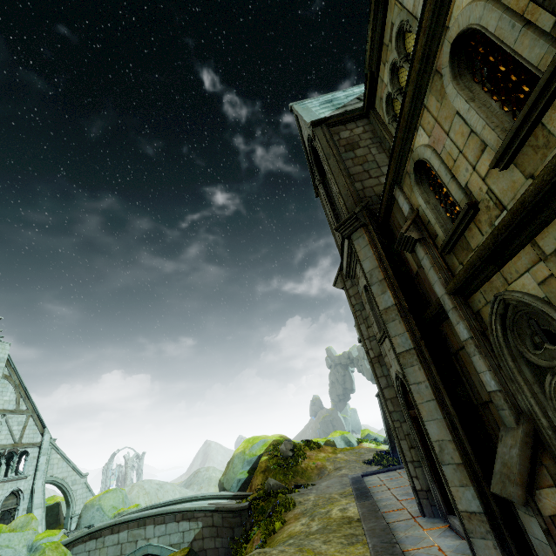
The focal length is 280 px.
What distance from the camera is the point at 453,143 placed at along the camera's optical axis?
504 centimetres

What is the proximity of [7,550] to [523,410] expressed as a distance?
24.5m

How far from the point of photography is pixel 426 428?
645 cm

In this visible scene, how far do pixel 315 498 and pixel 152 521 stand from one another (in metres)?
9.76

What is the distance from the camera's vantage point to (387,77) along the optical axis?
9609 millimetres

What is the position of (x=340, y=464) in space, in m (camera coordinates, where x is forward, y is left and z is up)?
(20.24, -4.53, -13.55)

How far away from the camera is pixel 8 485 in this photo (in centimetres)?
2010

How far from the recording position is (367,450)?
2452 centimetres

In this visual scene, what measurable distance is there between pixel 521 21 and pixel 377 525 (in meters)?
11.5

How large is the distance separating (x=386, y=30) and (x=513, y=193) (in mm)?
8360

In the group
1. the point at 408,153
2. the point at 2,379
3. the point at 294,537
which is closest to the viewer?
the point at 408,153

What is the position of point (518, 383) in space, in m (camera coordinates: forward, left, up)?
(4.82, -4.15, -1.82)

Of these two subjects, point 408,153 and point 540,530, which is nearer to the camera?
point 540,530

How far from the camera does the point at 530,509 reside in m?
4.29

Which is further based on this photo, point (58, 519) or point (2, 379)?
point (58, 519)

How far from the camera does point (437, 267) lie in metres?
6.27

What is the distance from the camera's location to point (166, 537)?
15672mm

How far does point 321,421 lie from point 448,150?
77512 millimetres

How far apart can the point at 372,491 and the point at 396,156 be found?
13909 mm

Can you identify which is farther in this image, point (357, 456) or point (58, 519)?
point (58, 519)

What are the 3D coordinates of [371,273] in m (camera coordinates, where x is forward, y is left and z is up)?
(8.24, -2.77, 0.15)

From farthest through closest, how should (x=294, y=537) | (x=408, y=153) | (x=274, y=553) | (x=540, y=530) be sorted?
(x=294, y=537) → (x=274, y=553) → (x=408, y=153) → (x=540, y=530)

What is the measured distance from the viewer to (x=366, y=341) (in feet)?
36.3
